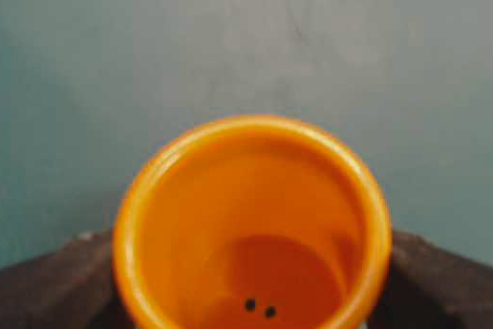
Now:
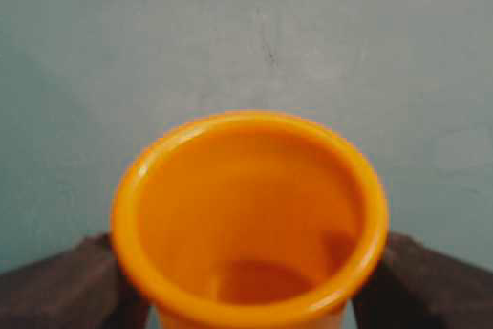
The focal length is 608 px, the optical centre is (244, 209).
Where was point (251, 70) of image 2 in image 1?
[272, 49]
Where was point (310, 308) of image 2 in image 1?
moved
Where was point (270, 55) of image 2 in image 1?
[296, 30]
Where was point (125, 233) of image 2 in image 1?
moved
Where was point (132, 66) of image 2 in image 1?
[128, 42]
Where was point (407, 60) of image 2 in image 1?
[463, 38]
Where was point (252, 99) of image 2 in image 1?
[274, 88]
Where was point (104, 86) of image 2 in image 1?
[95, 68]
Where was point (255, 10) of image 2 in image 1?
out of view
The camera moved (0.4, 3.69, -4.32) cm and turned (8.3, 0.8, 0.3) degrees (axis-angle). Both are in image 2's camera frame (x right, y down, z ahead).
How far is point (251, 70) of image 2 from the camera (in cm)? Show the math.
Match in image 1: (272, 49)
Lens distortion: small
With the camera's turn undone = (272, 49) rotated by (-8.3, -0.8, -0.3) degrees = (262, 140)
Shift in y = 140 − 70 = 70 px
Pixels from centre = 140 − 209 = -69 px
Depth = (focal length × move down − pixels from centre × move ahead) ÷ shift = (608 × 3.69 − (-69) × (-4.32)) ÷ 70 = (2243.52 − 298.08) ÷ 70 = 1945.44 ÷ 70 = 27.8 cm
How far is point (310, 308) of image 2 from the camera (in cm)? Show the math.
Match in image 1: it moved, so can't triangulate
Depth by eye ≈ 10.9 cm
